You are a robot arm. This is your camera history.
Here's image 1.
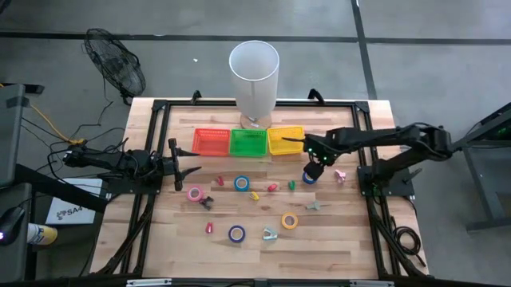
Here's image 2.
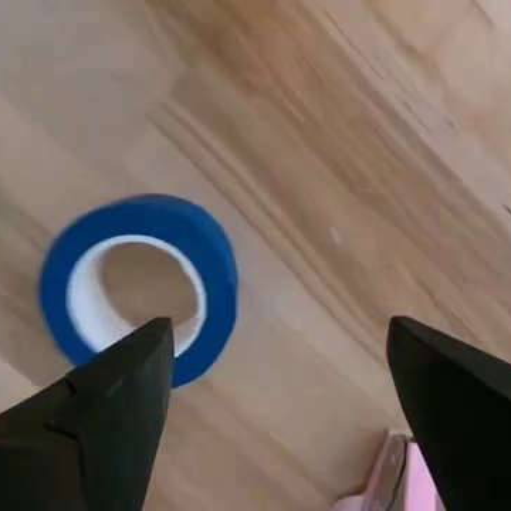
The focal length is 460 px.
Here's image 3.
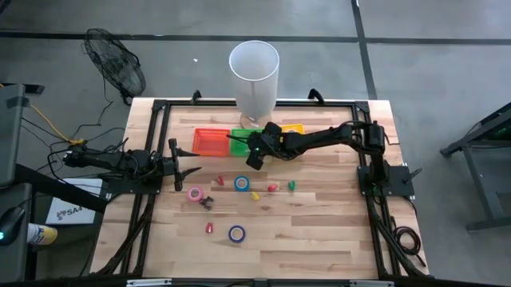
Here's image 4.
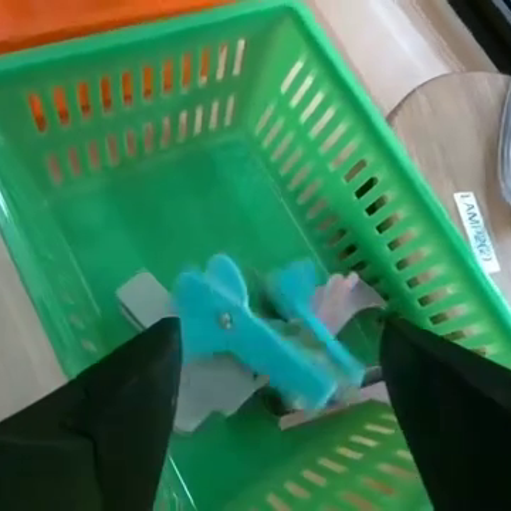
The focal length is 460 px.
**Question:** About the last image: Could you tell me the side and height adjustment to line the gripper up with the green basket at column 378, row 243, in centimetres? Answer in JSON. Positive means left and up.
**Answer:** {"left_cm": -3.5, "up_cm": 0.4}

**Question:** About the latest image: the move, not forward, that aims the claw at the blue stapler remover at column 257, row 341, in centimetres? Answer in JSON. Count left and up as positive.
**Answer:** {"left_cm": 0.7, "up_cm": -0.9}

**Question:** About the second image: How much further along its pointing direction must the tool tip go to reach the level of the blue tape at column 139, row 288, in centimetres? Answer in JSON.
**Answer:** {"value_cm": 5.7}

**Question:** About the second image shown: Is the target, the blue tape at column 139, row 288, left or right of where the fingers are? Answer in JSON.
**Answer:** {"value": "left"}

